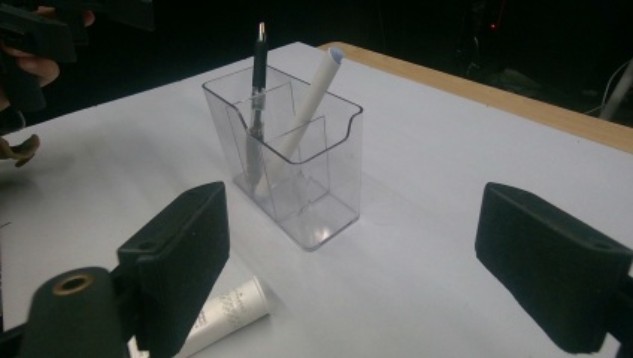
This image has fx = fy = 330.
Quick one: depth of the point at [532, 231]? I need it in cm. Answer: Roughly 7.2 cm from the viewpoint.
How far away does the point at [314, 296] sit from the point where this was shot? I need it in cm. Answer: Maybe 22.3 cm.
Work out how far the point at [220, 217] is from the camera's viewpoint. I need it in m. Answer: About 0.084 m.
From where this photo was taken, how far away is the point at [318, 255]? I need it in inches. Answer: 9.8 in, roughly.
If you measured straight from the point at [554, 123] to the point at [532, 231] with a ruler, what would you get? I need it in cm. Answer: Roughly 42.1 cm.
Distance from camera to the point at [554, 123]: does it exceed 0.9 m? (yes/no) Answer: no
